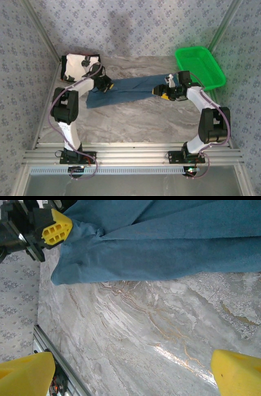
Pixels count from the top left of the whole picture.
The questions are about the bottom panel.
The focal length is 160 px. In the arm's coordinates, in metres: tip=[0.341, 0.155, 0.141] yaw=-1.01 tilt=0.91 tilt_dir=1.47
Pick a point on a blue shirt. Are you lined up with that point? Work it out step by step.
Blue shirt: pixel (171, 245)
Where the gripper would land, going straight down: (211, 332)
Gap right in the image: about -0.039 m
Gap up in the image: about 0.111 m
Image right, in the arm's axes = (cos(yaw), sin(yaw)) = (cos(-1.01), sin(-1.01)) = (0.532, -0.847)
Image up, in the arm's axes = (-sin(yaw), cos(yaw)) = (0.847, 0.532)
Move = gap right * image right + gap up * image up = -0.039 * (0.532, -0.847) + 0.111 * (0.847, 0.532) = (0.073, 0.092) m
Target = tip + move = (0.341, 0.155) + (0.073, 0.092) = (0.414, 0.247) m
Distance to move = sqrt(0.073^2 + 0.092^2) = 0.117 m
Lined up (within 0.02 m)? 0.117 >= 0.02, so no
